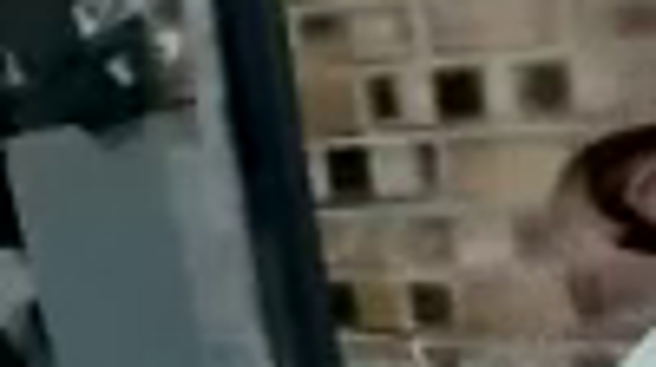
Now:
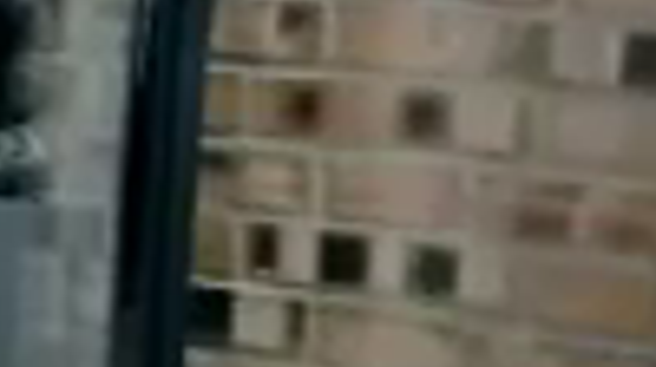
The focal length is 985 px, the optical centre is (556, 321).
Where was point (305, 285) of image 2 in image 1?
[429, 125]
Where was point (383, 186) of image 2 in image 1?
[483, 14]
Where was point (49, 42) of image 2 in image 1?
out of view
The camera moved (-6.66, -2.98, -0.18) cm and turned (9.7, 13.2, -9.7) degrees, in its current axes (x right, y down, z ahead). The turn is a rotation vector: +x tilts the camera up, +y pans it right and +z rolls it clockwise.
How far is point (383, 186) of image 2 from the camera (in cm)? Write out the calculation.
Same point in image 1: (483, 14)
Lens distortion: too large to triangulate
Depth by eye ≈ 77.5 cm
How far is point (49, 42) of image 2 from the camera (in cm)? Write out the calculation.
Same point in image 1: out of view, so can't triangulate
Depth by eye ≈ 58.4 cm
